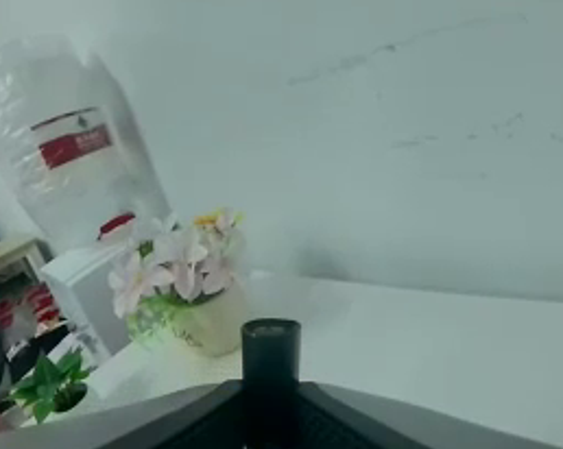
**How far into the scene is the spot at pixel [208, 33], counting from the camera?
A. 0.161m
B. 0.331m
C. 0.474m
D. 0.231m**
C

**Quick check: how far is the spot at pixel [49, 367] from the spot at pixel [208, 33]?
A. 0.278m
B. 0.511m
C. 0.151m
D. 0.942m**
B

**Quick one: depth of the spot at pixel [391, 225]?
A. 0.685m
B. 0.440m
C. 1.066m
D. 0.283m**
B

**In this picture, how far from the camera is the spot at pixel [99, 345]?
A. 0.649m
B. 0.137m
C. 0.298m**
A

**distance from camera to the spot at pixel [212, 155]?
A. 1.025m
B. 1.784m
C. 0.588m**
C

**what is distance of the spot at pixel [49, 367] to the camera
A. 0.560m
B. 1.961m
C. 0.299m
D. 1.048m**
C

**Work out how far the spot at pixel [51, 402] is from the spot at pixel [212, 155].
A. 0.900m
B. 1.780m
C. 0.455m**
C

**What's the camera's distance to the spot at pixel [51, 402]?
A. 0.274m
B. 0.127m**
A

